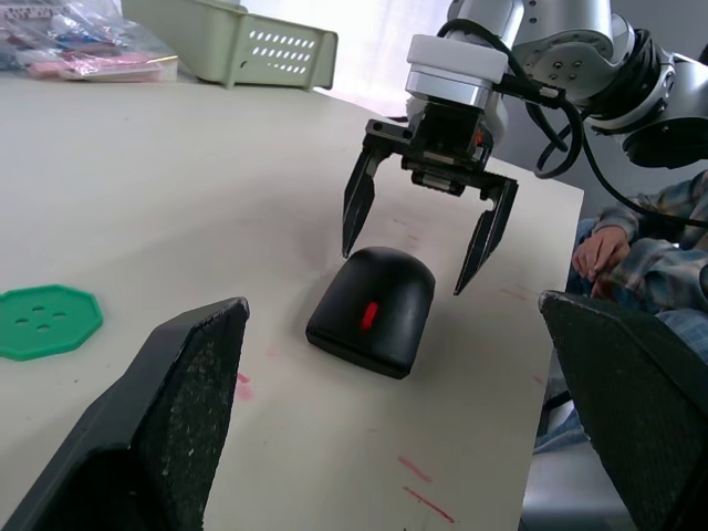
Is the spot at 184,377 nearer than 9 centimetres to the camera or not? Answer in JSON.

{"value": true}

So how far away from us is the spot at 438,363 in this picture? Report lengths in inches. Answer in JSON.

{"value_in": 9.7}

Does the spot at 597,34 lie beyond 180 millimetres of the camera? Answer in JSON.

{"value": true}

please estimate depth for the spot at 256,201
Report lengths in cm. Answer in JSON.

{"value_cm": 37.1}

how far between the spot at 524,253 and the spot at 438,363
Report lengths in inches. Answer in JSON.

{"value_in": 8.7}

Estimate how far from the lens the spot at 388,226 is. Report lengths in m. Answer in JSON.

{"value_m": 0.395}

